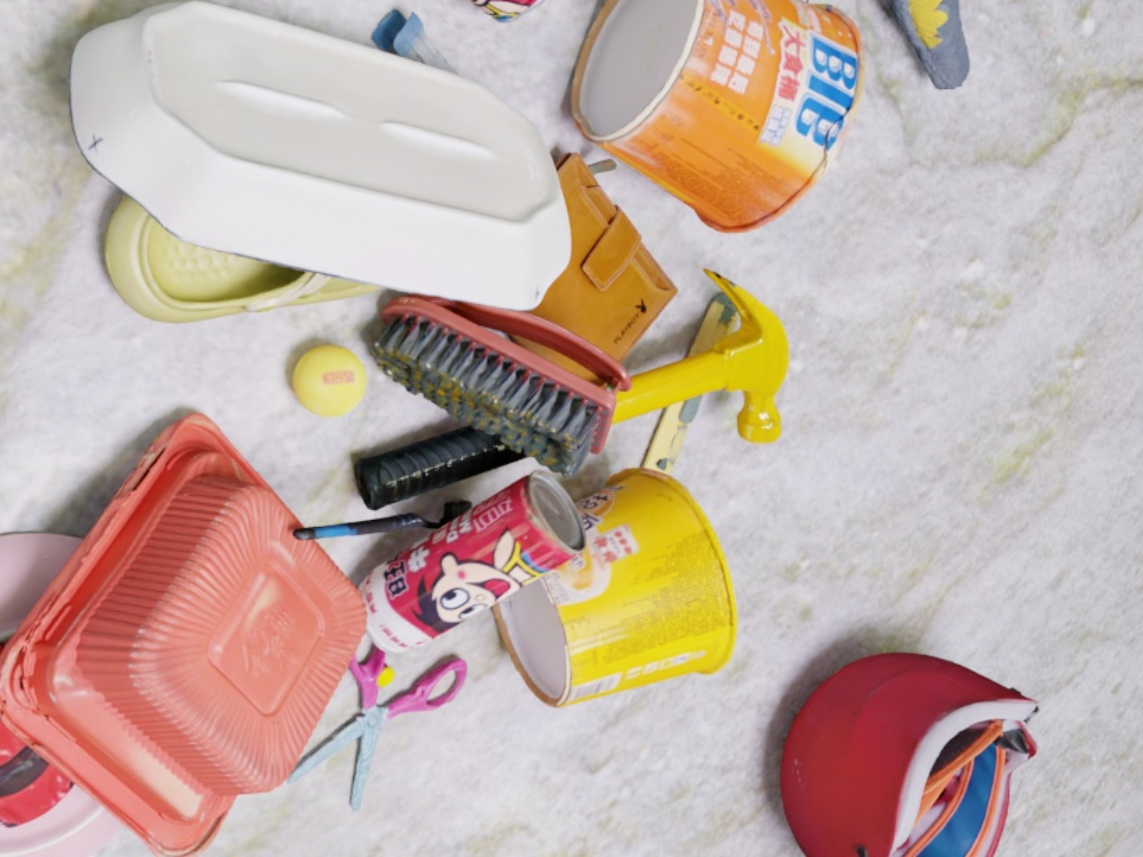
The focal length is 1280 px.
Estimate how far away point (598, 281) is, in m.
0.780
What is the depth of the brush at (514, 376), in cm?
72.1
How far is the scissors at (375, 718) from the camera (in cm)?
78.5
